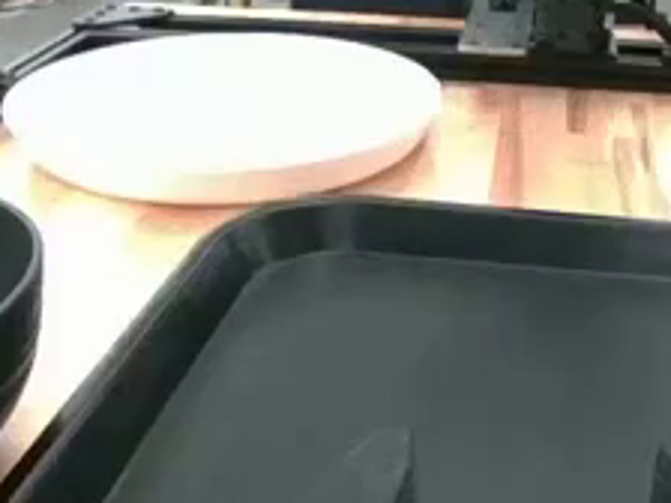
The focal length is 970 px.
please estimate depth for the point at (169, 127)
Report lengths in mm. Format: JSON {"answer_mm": 617}
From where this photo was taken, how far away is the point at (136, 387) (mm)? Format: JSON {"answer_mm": 350}
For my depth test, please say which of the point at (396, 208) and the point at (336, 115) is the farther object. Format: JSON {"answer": "point at (336, 115)"}
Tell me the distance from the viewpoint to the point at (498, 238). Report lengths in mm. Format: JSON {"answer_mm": 452}
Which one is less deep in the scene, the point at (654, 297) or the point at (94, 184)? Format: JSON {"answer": "point at (654, 297)"}
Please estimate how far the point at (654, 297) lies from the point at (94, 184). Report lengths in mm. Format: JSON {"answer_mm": 301}
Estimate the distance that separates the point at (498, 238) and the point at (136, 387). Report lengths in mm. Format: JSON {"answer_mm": 187}
